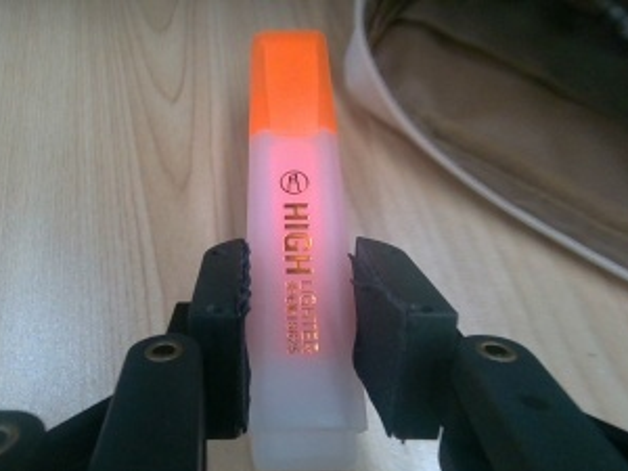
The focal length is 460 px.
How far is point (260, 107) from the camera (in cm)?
11.7
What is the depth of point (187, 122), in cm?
16.6
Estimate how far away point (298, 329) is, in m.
0.089
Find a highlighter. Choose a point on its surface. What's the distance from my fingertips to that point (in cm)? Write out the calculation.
Where the fingertips would meet: at (297, 277), depth ≈ 11.2 cm
Highlighter: at (294, 135), depth ≈ 11.0 cm
Ahead = object depth − fingertip depth = 11.0 − 11.2 = -0.2 cm
Right of the fingertips ≈ -0.1 cm
Down from the fingertips ≈ -3.4 cm
Straight-line distance = √(ahead² + right² + down²) = √((-0.2)² + (-0.1)² + (-3.4)²) = 3.4 cm
